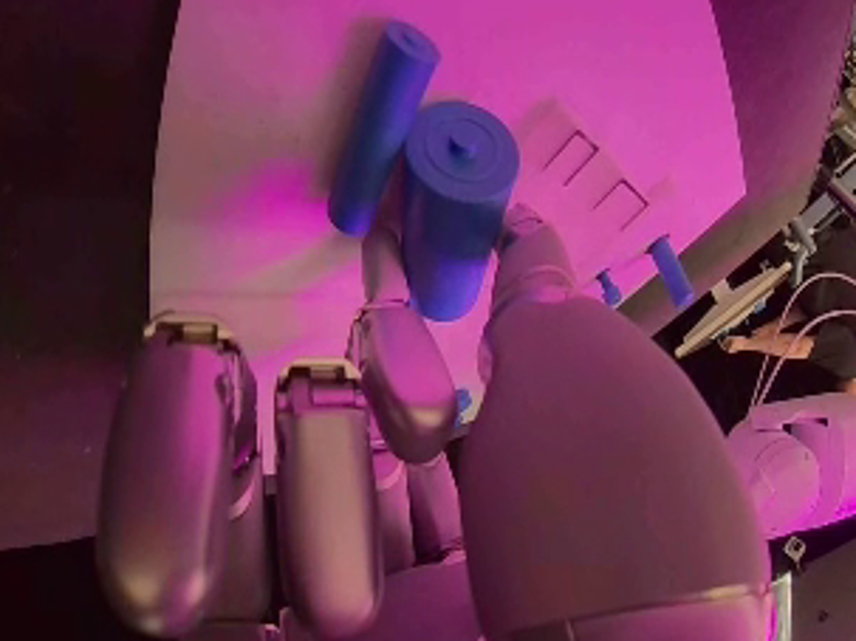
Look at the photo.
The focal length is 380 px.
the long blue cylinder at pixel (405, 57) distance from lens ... 3.1 in
